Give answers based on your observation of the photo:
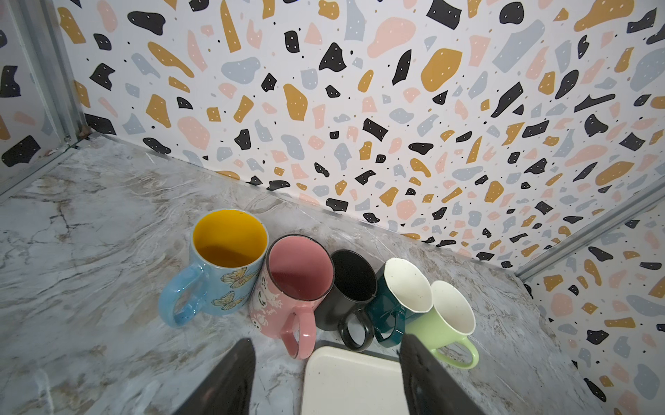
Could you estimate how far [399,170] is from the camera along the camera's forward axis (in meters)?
0.527

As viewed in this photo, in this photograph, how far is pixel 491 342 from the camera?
1.628 ft

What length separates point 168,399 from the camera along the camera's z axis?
0.249 m

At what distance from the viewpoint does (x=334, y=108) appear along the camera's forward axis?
0.436 metres

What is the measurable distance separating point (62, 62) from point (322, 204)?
49.9 centimetres

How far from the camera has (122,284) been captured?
0.299m

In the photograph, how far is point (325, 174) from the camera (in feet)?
1.737

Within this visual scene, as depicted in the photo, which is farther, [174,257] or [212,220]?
[174,257]

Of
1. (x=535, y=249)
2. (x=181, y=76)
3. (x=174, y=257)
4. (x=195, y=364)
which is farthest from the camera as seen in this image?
(x=535, y=249)

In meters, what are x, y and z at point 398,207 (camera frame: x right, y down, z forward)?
(0.179, -0.026, 0.596)

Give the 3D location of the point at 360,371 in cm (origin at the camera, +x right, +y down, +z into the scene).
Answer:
(4.7, 21.2, 34.5)

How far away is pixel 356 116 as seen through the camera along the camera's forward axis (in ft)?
1.461

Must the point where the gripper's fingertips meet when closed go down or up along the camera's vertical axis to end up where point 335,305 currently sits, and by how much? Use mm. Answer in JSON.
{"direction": "down", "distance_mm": 62}

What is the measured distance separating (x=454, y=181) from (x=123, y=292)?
631 mm

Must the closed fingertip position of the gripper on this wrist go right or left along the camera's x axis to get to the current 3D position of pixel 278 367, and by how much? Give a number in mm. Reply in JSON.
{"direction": "left", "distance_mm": 65}

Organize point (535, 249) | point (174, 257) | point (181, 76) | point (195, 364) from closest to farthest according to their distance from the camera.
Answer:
point (195, 364), point (174, 257), point (181, 76), point (535, 249)

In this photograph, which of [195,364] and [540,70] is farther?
[540,70]

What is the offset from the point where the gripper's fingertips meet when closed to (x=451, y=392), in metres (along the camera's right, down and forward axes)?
(0.034, -0.007, -0.031)

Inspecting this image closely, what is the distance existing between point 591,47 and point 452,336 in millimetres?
490

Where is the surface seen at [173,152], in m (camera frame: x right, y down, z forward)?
(-0.322, -0.129, 0.486)

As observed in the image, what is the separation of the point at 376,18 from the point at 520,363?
676 mm

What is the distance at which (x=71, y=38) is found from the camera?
0.357 m

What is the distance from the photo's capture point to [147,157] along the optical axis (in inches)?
17.42

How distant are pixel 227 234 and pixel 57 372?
0.198 meters

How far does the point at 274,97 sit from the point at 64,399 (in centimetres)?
44.2

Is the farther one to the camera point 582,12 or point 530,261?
point 530,261

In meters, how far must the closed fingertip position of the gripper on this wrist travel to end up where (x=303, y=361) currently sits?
0.272
